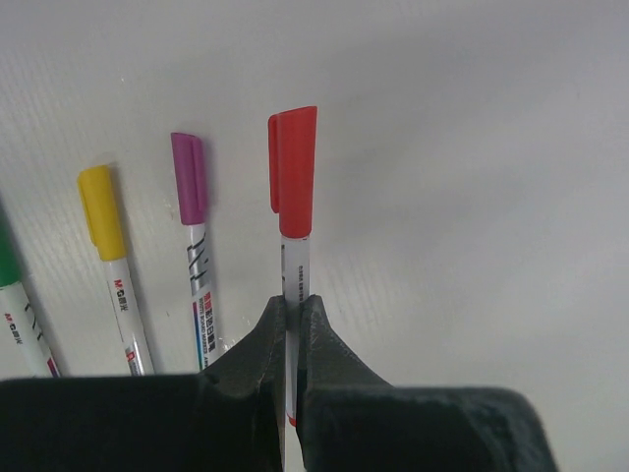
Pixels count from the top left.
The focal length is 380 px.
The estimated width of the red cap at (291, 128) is 0.5in.
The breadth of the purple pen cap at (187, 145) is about 0.5in.
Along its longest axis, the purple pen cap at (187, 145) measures 1.6in.
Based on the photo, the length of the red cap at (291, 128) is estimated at 1.5in.
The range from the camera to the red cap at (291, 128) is 4.1in.
